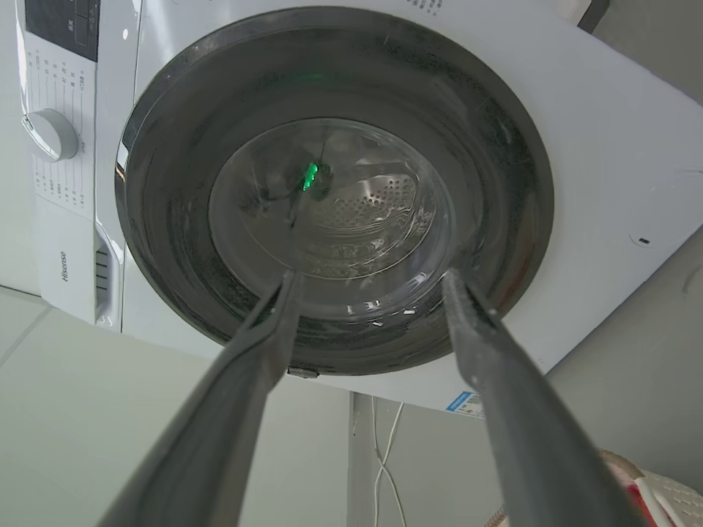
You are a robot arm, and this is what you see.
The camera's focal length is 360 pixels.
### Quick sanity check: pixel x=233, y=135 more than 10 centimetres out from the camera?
Yes

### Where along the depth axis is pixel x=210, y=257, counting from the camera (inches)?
Somewhere near 18.5 inches.

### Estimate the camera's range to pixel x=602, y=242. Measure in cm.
Its depth is about 47.2 centimetres.

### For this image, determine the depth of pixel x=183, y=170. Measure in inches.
I'd estimate 15.1 inches.

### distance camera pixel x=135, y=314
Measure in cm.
Looks like 54.1 centimetres.

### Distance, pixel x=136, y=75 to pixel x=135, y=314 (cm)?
Approximately 33.5 centimetres.

